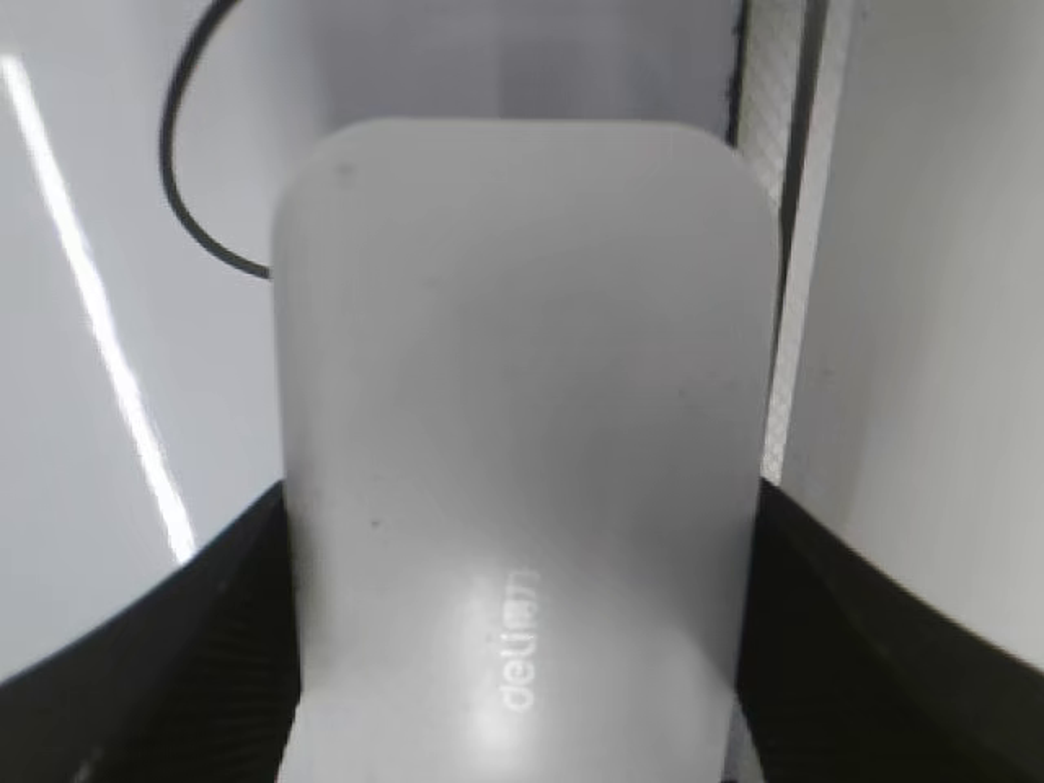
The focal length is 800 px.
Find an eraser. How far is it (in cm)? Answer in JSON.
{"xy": [522, 410], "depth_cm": 9.9}
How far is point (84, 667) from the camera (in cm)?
7.2
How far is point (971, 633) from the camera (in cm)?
7.9
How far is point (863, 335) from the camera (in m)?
0.186
